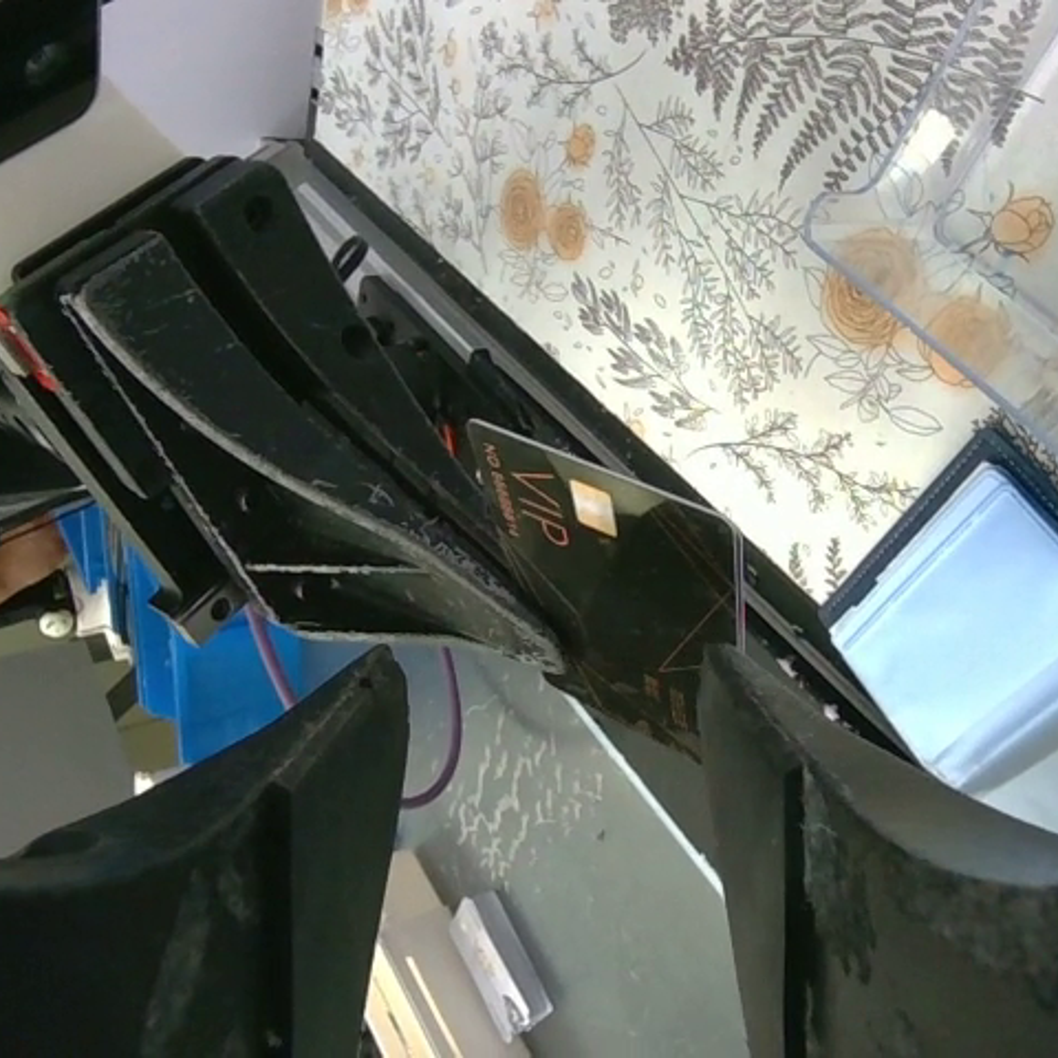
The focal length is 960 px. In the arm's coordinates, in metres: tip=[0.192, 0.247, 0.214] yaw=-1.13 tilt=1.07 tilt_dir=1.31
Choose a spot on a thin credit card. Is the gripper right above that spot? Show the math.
Thin credit card: pixel (622, 556)
Spot straight below the gripper: (699, 615)
Error right in the image ≈ -0.015 m
Error up in the image ≈ 0.008 m
Image right, in the arm's axes = (cos(yaw), sin(yaw)) = (cos(-1.13), sin(-1.13)) = (0.427, -0.904)
Image up, in the arm's axes = (-sin(yaw), cos(yaw)) = (0.904, 0.427)
Move = error right × image right + error up × image up = -0.015 × (0.427, -0.904) + 0.008 × (0.904, 0.427) = (0.001, 0.017) m
Goal = tip + move = (0.192, 0.247) + (0.001, 0.017) = (0.193, 0.264) m
Distance to move = √(0.001² + 0.017²) = 0.017 m
Lined up (within 0.02 m)? 0.017 < 0.02, so yes
